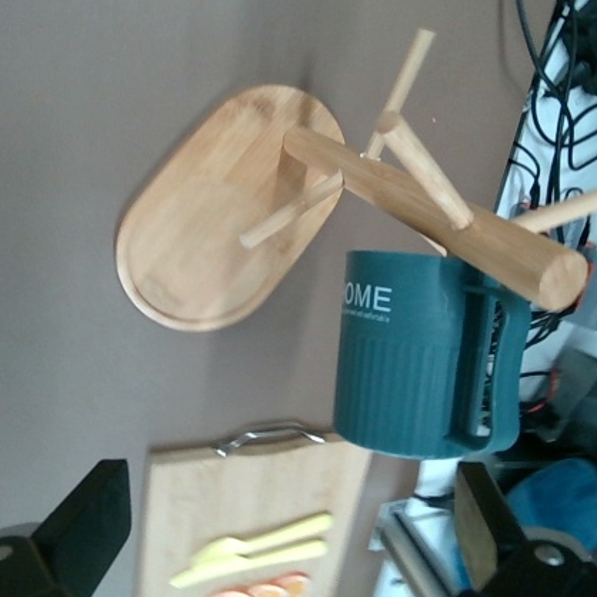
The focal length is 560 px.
Name the object, the cup or the cutting board at column 203, row 496, that is closer to the gripper's fingertips.
=> The cup.
Name the horizontal direction in the image that the handle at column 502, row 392 should be moved to align with the gripper.
=> Left.
is the handle down or up from the cutting board at column 203, row 496 in the frame
=> Up.
With respect to the cutting board at column 203, row 496, where is the handle in depth from the camera: farther or closer?
=> Closer.
